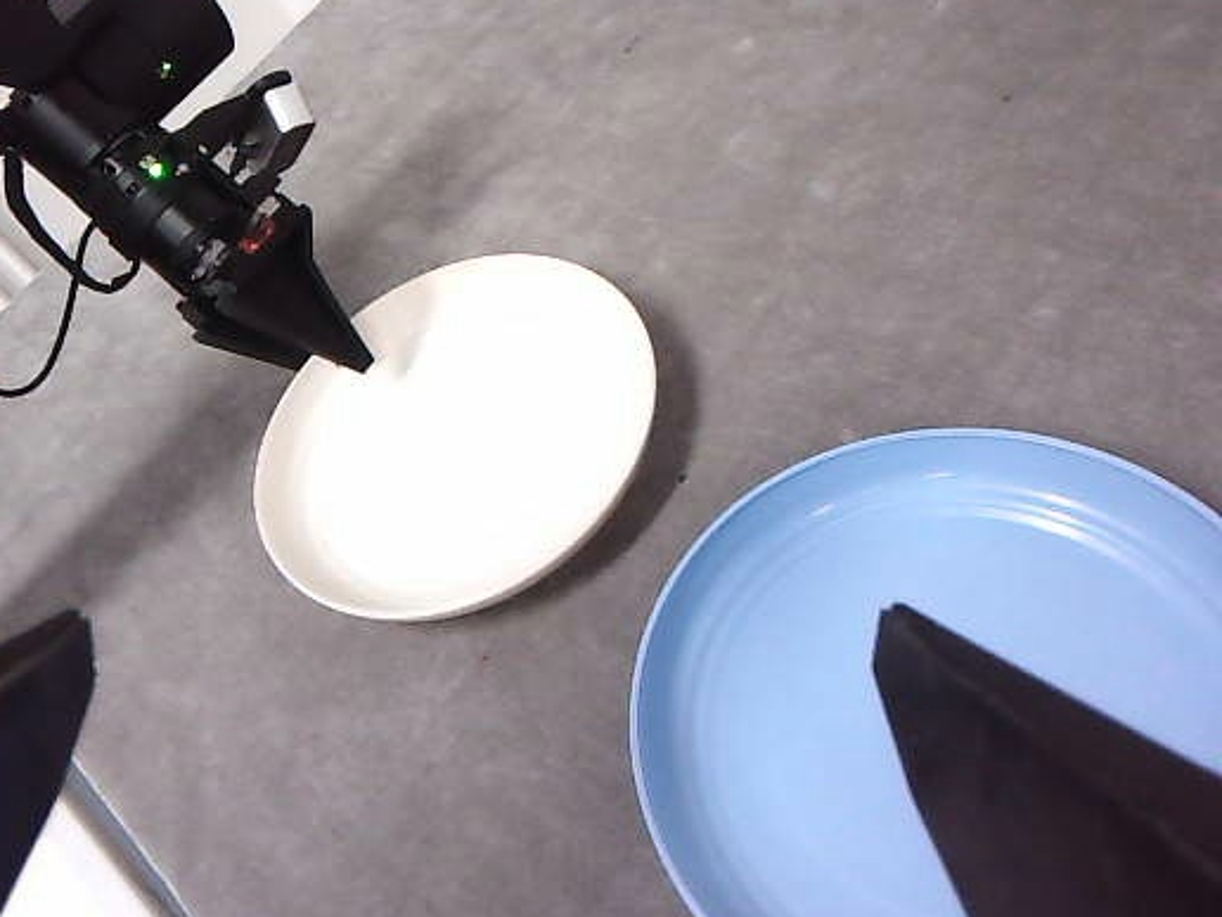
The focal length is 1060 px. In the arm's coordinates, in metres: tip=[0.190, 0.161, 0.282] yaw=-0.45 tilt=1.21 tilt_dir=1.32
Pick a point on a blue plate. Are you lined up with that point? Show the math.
Blue plate: pixel (1045, 548)
Going straight down, the gripper lands: below the image
Offset right in the image ≈ 0.087 m
Offset up in the image ≈ 0.150 m
Image right, in the arm's axes = (cos(yaw), sin(yaw)) = (cos(-0.45), sin(-0.45)) = (0.900, -0.435)
Image up, in the arm's axes = (-sin(yaw), cos(yaw)) = (0.435, 0.900)
Move = offset right × image right + offset up × image up = 0.087 × (0.900, -0.435) + 0.150 × (0.435, 0.900) = (0.144, 0.097) m
New position = tip + move = (0.190, 0.161) + (0.144, 0.097) = (0.334, 0.258) m
Distance to move = √(0.144² + 0.097²) = 0.174 m
Lined up (within 0.02 m)? 0.174 ≥ 0.02, so no
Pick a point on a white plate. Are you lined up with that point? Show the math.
White plate: pixel (429, 482)
Going straight down, the gripper lands: below the image
Offset right in the image ≈ -0.141 m
Offset up in the image ≈ 0.248 m
Image right, in the arm's axes = (cos(yaw), sin(yaw)) = (cos(-0.45), sin(-0.45)) = (0.900, -0.435)
Image up, in the arm's axes = (-sin(yaw), cos(yaw)) = (0.435, 0.900)
Move = offset right × image right + offset up × image up = -0.141 × (0.900, -0.435) + 0.248 × (0.435, 0.900) = (-0.019, 0.285) m
New position = tip + move = (0.190, 0.161) + (-0.019, 0.285) = (0.171, 0.446) m
Distance to move = √((-0.019)² + 0.285²) = 0.286 m
Lined up (within 0.02 m)? 0.286 ≥ 0.02, so no
